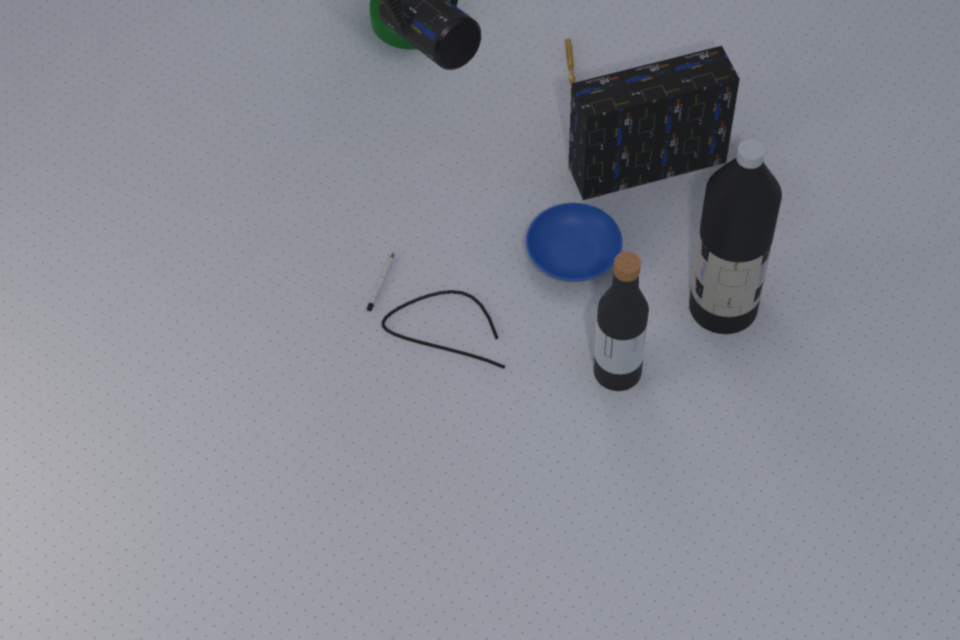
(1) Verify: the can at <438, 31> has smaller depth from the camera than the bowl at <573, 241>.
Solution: yes
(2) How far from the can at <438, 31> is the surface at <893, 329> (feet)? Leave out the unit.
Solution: 2.3
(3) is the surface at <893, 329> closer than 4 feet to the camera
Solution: no
